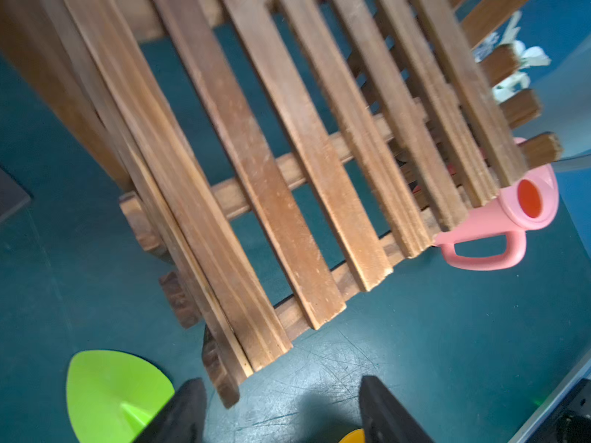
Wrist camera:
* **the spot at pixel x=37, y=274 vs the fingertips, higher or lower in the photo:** higher
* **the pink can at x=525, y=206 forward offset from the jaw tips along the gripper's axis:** 0.185m
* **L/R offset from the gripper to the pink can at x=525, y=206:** right: 0.257m
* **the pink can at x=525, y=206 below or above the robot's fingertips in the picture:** above
